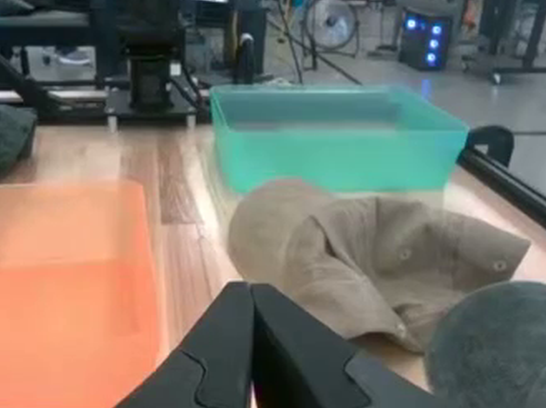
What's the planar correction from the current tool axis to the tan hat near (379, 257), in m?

Right by 0.129m and down by 0.124m.

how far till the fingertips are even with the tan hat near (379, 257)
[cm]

Approximately 27.8cm.

